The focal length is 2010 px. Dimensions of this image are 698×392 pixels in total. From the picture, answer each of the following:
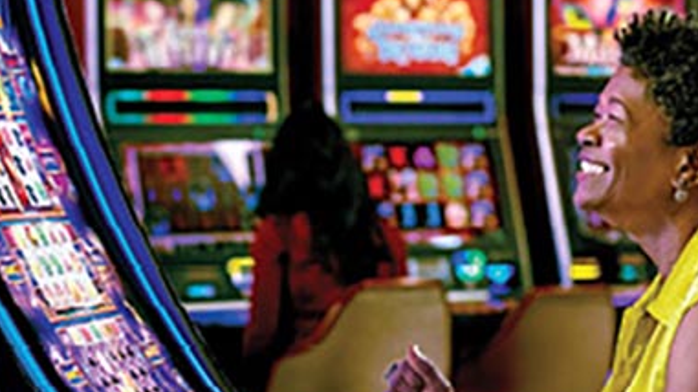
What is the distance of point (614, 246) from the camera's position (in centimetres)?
681

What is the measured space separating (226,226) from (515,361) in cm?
114

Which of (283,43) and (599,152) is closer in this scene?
(599,152)

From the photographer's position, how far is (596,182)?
206cm

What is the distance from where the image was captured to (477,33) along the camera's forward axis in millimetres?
6704

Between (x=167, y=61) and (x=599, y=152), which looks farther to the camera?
(x=167, y=61)

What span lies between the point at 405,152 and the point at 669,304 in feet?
14.9

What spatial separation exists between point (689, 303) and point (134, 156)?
13.6 feet

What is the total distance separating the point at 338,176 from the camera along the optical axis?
18.3 feet

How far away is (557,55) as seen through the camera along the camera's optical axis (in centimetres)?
682

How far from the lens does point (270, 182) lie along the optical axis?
5606 millimetres

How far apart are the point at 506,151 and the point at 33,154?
386cm

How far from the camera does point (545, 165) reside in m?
6.69

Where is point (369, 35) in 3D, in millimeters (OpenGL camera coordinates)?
(65, 517, -6468)

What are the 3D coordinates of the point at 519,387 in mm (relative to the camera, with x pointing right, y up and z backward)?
(449, -505, -5317)

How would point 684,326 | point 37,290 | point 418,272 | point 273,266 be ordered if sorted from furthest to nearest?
point 418,272
point 273,266
point 37,290
point 684,326

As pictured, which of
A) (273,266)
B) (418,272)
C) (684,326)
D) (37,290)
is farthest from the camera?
(418,272)

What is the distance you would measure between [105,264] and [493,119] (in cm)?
378

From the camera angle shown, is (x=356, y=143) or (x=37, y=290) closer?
(x=37, y=290)

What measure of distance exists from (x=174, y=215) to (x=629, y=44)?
4009 millimetres

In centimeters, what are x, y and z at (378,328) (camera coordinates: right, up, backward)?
(7, -33, -504)

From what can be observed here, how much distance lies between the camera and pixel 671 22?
6.70 ft

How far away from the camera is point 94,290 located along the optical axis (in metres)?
2.98
